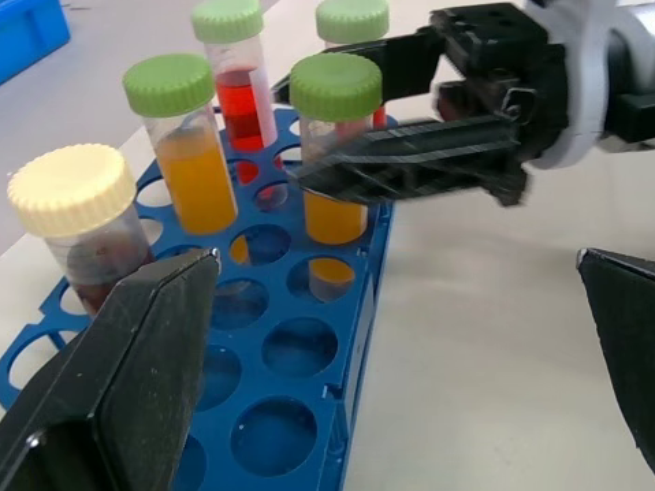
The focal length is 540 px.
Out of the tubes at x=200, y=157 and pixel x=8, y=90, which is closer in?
the tubes at x=200, y=157
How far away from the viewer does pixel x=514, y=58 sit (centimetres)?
19.5 cm
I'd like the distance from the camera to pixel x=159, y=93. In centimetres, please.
20.4 cm
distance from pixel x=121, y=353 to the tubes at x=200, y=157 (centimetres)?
16.8 cm
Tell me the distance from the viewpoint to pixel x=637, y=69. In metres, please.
0.196 m
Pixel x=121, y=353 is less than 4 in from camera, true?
yes
